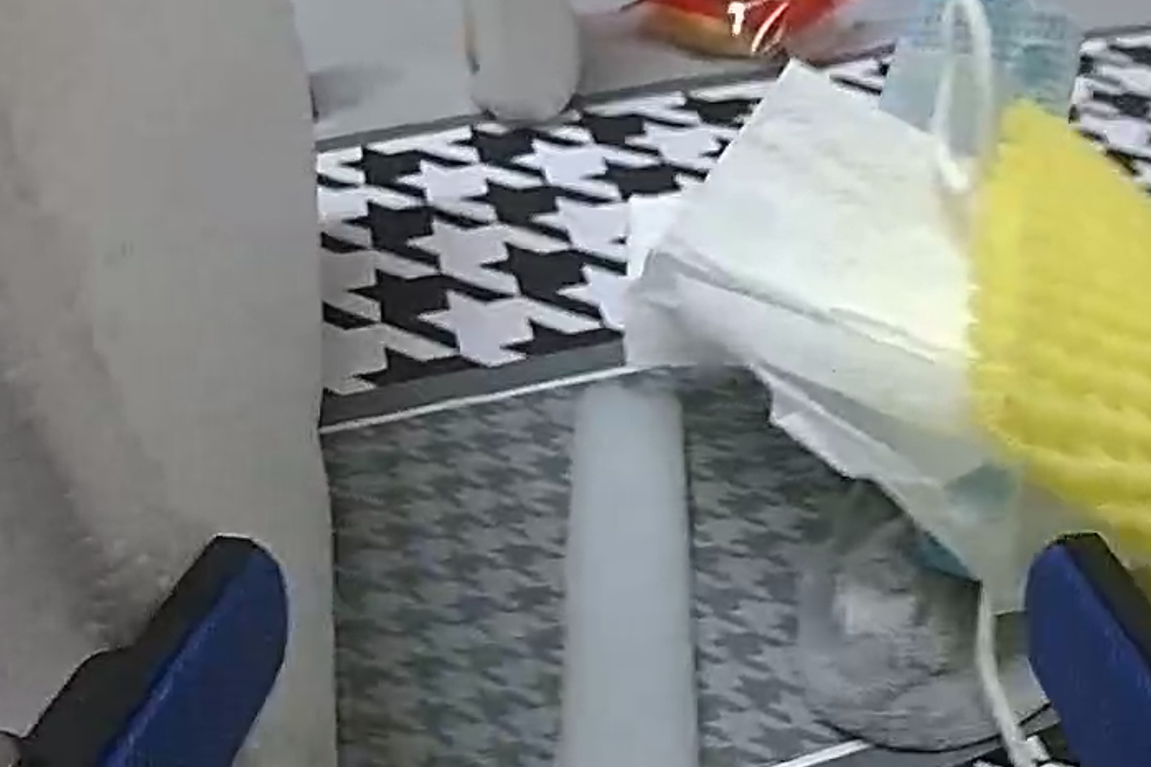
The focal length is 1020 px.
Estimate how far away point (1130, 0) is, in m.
0.416
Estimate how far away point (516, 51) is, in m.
0.313
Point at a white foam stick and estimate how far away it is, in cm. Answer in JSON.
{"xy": [622, 762], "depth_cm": 14.9}
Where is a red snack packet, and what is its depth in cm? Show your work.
Location: (731, 10)
Edge pixels: (639, 13), (841, 8)
Apparent size = √((841 - 639)² + (13 - 8)²) = 202 px
Physical size ≈ 7.4 cm
Distance = focal length · physical size / apparent size = 1020 · 7.4 / 202 = 37.4 cm
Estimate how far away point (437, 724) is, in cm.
16.3
